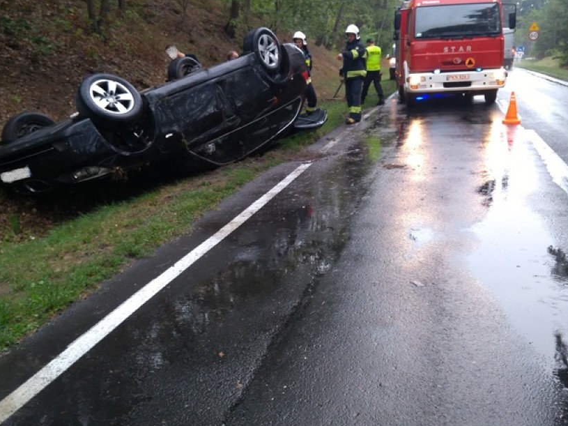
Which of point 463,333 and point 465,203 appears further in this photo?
point 465,203

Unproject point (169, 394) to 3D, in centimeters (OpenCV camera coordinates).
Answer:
(-63, 101, 311)

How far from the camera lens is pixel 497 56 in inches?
537

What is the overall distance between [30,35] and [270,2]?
9.85 meters

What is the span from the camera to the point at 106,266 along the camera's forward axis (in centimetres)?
500

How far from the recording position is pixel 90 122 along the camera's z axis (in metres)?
6.73

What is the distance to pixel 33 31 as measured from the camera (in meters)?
10.9

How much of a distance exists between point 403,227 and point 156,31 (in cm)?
1305

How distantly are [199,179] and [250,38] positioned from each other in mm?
2554

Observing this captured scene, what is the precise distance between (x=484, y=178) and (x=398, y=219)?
6.92 ft

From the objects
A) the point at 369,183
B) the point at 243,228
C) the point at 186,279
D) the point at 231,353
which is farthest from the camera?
the point at 369,183

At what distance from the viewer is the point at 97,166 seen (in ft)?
22.2

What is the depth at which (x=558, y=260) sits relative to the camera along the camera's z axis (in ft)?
15.3

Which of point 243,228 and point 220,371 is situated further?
point 243,228

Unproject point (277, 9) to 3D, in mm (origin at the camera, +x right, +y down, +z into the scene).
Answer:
(-208, -6761, 18607)

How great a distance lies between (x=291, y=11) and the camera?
730 inches

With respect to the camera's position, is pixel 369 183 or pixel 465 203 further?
pixel 369 183

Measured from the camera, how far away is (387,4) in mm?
39182

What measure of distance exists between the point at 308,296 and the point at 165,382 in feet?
4.45

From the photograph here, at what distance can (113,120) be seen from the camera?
6700mm

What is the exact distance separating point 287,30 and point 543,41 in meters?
68.2

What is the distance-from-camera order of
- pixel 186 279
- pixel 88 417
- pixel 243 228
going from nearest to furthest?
pixel 88 417 → pixel 186 279 → pixel 243 228

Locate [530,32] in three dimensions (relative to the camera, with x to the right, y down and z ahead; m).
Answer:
(17.40, -12.73, 39.51)
